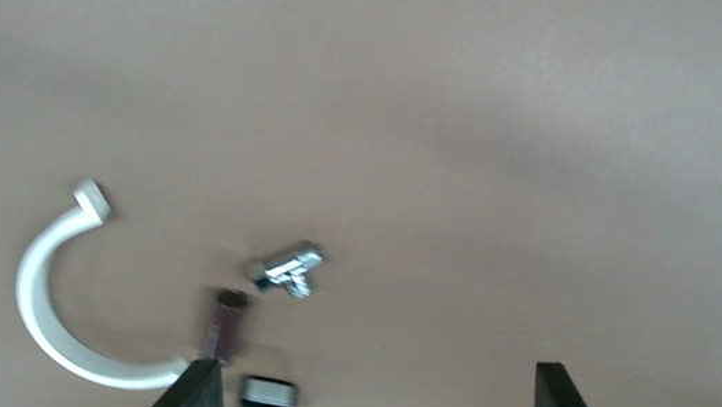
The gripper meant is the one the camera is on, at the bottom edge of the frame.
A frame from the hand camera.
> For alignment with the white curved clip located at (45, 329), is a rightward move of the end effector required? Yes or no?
No.
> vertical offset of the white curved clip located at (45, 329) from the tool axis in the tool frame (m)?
Down: 0.074 m.
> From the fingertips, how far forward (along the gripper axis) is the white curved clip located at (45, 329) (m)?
Roughly 0.260 m.
